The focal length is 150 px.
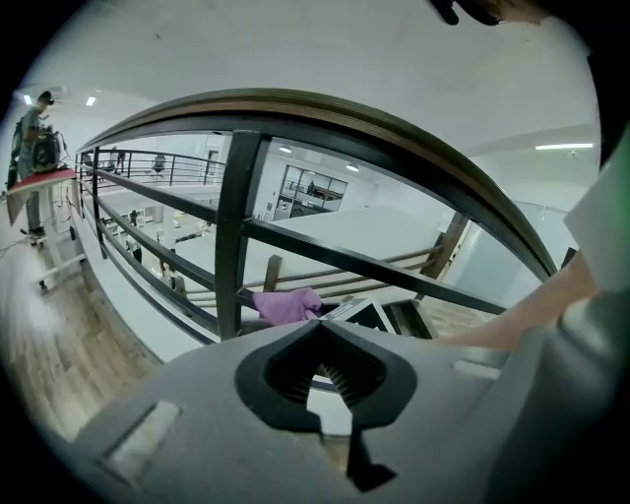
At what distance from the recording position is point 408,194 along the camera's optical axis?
321.5 cm

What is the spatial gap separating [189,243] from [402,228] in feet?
10.791

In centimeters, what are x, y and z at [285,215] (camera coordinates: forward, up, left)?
(790.8, 187.4, 163.5)

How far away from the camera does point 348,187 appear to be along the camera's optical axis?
22.043ft

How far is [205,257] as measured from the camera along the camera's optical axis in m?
2.148

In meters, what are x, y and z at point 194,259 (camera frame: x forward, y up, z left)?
(2.211, -0.180, 2.160)

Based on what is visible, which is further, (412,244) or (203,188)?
(203,188)

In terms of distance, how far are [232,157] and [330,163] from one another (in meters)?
6.767

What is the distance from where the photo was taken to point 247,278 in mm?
2091

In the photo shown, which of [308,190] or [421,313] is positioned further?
[308,190]

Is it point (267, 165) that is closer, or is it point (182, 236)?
point (182, 236)

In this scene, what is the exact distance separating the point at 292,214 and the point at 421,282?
7962mm

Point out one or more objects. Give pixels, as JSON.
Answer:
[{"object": "handrail", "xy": [344, 113]}, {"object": "cloth", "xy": [285, 303]}, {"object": "distant red table", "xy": [42, 180]}]

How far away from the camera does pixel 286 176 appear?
7.331 metres

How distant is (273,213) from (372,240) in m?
7.019

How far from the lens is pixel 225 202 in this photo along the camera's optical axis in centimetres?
25.0

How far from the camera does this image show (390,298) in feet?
5.803

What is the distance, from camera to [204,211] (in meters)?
0.268
